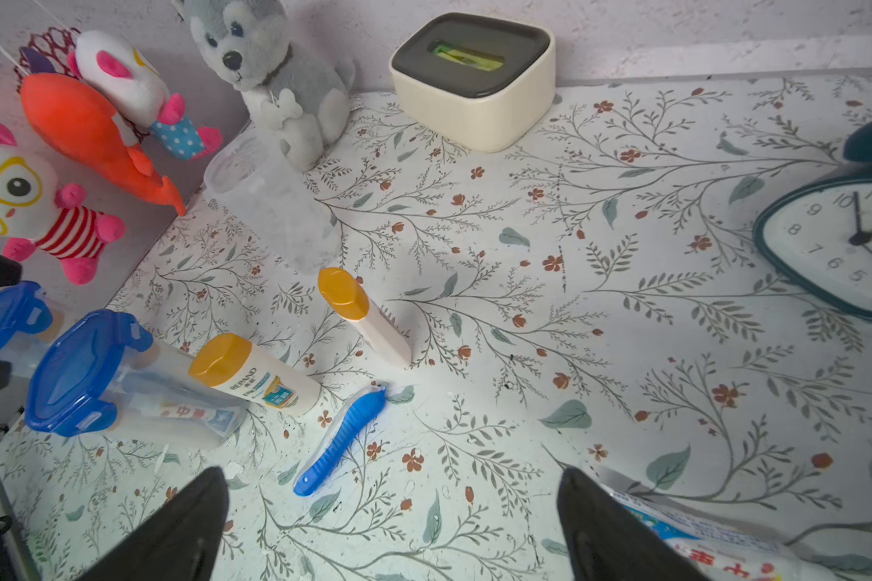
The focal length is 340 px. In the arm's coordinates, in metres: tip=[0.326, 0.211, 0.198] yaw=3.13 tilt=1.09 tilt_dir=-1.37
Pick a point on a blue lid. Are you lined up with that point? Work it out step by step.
Blue lid: at (75, 371)
Spot straight below the gripper: (491, 519)
Gap right in the image ~ -0.256 m
Gap up in the image ~ 0.077 m
Image right, in the arm's axes = (cos(yaw), sin(yaw)) = (cos(3.13), sin(3.13)) = (-1.000, 0.012)
Image up, in the arm's axes = (-sin(yaw), cos(yaw)) = (-0.012, -1.000)
Move = gap right * image right + gap up * image up = -0.256 * (-1.000, 0.012) + 0.077 * (-0.012, -1.000) = (0.255, -0.080) m
Goal = tip + move = (0.326, 0.211) + (0.255, -0.080) = (0.581, 0.131) m
Length of the move = sqrt(0.255**2 + (-0.080)**2) = 0.267 m
Lined up (within 0.02 m)? 0.267 >= 0.02, so no
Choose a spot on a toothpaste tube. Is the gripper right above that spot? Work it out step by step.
Toothpaste tube: at (712, 543)
Spot straight below the gripper: (491, 519)
Gap right in the image ~ 0.120 m
Gap up in the image ~ -0.012 m
Image right, in the arm's axes = (cos(yaw), sin(yaw)) = (cos(3.13), sin(3.13)) = (-1.000, 0.012)
Image up, in the arm's axes = (-sin(yaw), cos(yaw)) = (-0.012, -1.000)
Move = gap right * image right + gap up * image up = 0.120 * (-1.000, 0.012) + (-0.012) * (-0.012, -1.000) = (-0.120, 0.013) m
Goal = tip + move = (0.326, 0.211) + (-0.120, 0.013) = (0.206, 0.224) m
Length of the move = sqrt((-0.120)**2 + 0.013**2) = 0.121 m
Lined up (within 0.02 m)? 0.121 >= 0.02, so no
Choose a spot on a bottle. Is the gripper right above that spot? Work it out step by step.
Bottle: at (342, 291)
Spot straight below the gripper: (491, 519)
Gap right in the image ~ -0.062 m
Gap up in the image ~ 0.114 m
Image right, in the arm's axes = (cos(yaw), sin(yaw)) = (cos(3.13), sin(3.13)) = (-1.000, 0.012)
Image up, in the arm's axes = (-sin(yaw), cos(yaw)) = (-0.012, -1.000)
Move = gap right * image right + gap up * image up = -0.062 * (-1.000, 0.012) + 0.114 * (-0.012, -1.000) = (0.061, -0.115) m
Goal = tip + move = (0.326, 0.211) + (0.061, -0.115) = (0.387, 0.096) m
Length of the move = sqrt(0.061**2 + (-0.115)**2) = 0.130 m
Lined up (within 0.02 m)? 0.130 >= 0.02, so no
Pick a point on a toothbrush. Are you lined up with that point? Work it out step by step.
Toothbrush: at (365, 405)
Spot straight below the gripper: (491, 519)
Gap right in the image ~ -0.093 m
Gap up in the image ~ 0.078 m
Image right, in the arm's axes = (cos(yaw), sin(yaw)) = (cos(3.13), sin(3.13)) = (-1.000, 0.012)
Image up, in the arm's axes = (-sin(yaw), cos(yaw)) = (-0.012, -1.000)
Move = gap right * image right + gap up * image up = -0.093 * (-1.000, 0.012) + 0.078 * (-0.012, -1.000) = (0.092, -0.079) m
Goal = tip + move = (0.326, 0.211) + (0.092, -0.079) = (0.418, 0.132) m
Length of the move = sqrt(0.092**2 + (-0.079)**2) = 0.121 m
Lined up (within 0.02 m)? 0.121 >= 0.02, so no
